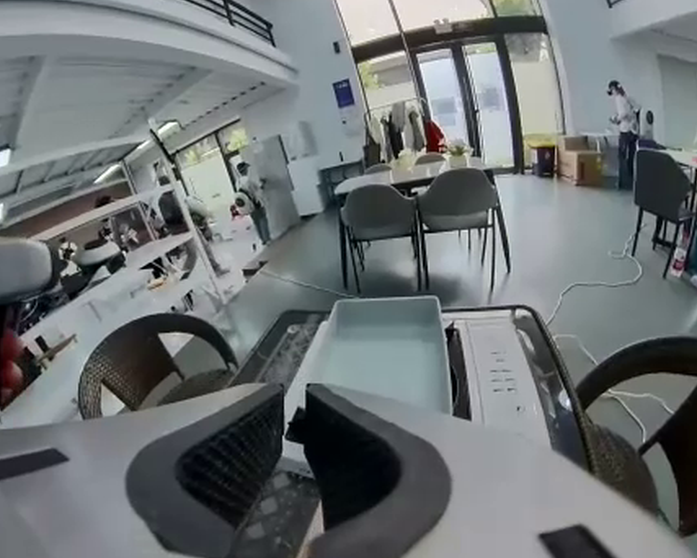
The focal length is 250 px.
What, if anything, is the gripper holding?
The gripper does not appear to be holding anything.
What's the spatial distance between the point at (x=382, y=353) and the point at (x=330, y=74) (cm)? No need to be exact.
478
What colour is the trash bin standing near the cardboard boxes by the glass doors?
The trash bin is black.
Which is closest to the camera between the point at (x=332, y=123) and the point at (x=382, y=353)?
point at (x=382, y=353)
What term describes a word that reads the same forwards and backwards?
A palindrome
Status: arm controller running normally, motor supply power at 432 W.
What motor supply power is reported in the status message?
The reported motor supply power is 432 W.
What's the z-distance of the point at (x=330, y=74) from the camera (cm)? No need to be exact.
350
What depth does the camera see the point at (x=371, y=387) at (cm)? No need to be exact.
32
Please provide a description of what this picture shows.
The picture shows a bright, high-ceilinged indoor space with tables, chairs and a few people in the background, viewed from above a gripper facing a table that holds a shallow rectangular tray.
